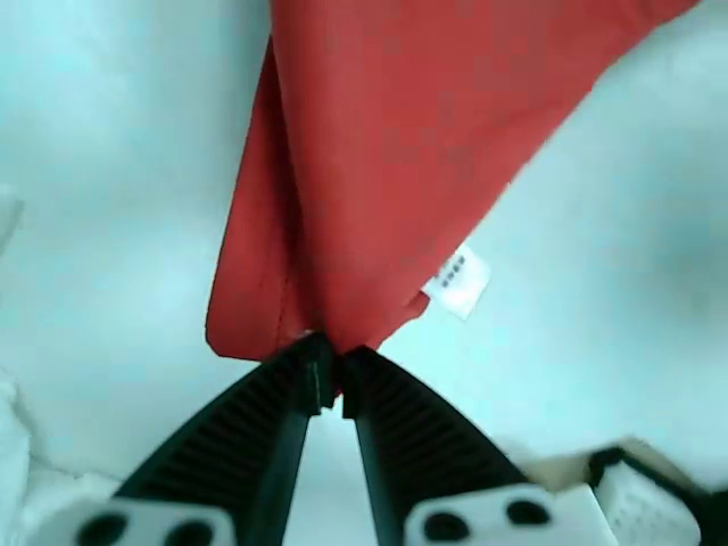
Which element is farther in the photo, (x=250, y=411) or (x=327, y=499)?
(x=327, y=499)

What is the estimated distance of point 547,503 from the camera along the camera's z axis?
0.248ft

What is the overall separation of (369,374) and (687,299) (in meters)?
0.176

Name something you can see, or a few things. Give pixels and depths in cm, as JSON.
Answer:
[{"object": "white tag", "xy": [457, 281], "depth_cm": 22.3}]

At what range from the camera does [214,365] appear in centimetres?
24.3

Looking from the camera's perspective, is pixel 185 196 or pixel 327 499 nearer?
pixel 185 196

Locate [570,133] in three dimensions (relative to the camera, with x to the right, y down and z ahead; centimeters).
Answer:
(8.0, -5.4, 20.0)

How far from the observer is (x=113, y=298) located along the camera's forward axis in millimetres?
231

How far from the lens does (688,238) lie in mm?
216

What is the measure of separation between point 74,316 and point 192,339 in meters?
0.054

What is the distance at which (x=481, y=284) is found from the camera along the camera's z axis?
0.224m

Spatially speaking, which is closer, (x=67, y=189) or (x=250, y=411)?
(x=250, y=411)

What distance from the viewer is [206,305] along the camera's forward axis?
23.1 centimetres

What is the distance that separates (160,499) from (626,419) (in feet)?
0.775

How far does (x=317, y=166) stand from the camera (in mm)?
149

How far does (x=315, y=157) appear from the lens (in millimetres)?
149

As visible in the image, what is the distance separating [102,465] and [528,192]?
9.76 inches

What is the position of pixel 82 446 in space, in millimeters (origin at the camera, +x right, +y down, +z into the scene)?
(-143, 89, 262)
